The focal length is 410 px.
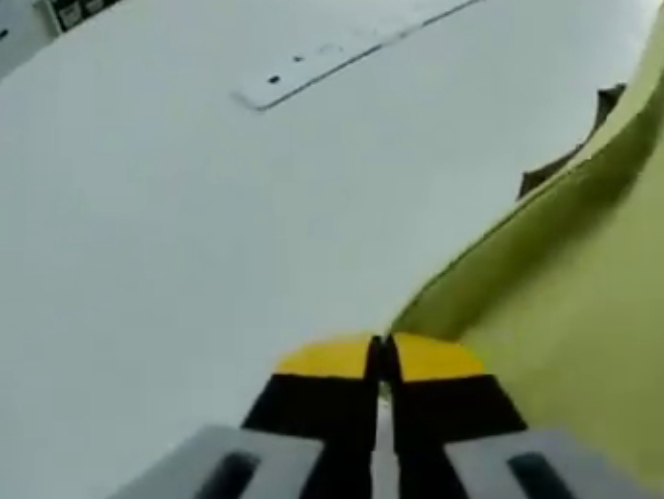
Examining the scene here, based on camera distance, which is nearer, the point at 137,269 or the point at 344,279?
the point at 344,279

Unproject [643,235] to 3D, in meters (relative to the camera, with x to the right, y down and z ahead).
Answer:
(0.151, 0.001, 0.157)

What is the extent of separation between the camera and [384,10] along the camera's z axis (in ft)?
1.210

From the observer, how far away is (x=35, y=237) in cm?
26.2

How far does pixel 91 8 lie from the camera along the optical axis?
332.7 centimetres

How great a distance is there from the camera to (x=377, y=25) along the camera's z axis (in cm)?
34.7

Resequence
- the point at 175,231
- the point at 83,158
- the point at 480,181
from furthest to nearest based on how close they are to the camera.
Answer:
the point at 83,158 → the point at 175,231 → the point at 480,181

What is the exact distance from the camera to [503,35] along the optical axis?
305 mm

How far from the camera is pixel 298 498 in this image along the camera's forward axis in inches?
2.23

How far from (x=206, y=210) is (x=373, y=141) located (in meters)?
0.115

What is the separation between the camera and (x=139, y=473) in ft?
0.512

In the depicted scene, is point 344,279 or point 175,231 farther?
point 175,231

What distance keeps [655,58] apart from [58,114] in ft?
1.916

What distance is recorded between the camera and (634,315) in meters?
0.138

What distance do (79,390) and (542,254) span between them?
24.4 cm

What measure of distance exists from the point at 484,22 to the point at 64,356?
435mm

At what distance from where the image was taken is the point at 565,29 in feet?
0.978

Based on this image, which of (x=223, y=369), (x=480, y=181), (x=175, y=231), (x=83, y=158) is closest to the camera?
(x=223, y=369)

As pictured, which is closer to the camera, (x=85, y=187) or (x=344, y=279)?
(x=344, y=279)

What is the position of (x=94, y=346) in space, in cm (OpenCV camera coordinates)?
(-13.4, 6.1, 19.9)

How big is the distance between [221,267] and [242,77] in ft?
0.646

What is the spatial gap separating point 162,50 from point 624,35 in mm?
514

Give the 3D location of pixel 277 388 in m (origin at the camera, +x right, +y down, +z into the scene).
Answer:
(-0.013, 0.033, 0.090)
